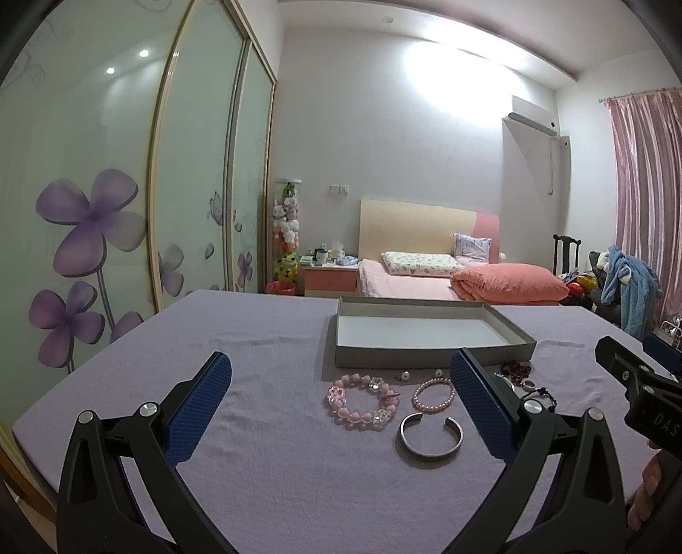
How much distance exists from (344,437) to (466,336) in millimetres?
310

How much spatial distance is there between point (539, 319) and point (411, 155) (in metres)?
2.148

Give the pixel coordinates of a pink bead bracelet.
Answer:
[362,403]

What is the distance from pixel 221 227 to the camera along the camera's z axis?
1482 millimetres

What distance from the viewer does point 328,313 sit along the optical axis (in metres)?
0.510

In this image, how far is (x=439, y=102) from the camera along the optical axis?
2.085 m

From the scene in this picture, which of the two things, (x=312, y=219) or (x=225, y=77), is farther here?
(x=312, y=219)

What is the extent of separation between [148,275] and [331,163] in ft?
6.279

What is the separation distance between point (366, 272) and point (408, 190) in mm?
920

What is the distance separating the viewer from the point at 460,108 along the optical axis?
2.090 m

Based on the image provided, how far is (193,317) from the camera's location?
44.1 cm

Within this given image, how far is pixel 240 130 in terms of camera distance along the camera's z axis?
4.884 feet

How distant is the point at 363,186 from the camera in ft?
7.560

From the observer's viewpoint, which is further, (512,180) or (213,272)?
(512,180)

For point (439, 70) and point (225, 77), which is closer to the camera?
point (225, 77)

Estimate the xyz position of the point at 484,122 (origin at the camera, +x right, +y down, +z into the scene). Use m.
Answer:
(1.519, -1.635, 2.117)

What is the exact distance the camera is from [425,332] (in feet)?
1.465

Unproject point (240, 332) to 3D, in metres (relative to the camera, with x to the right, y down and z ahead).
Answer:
(-0.165, 0.092, 0.406)
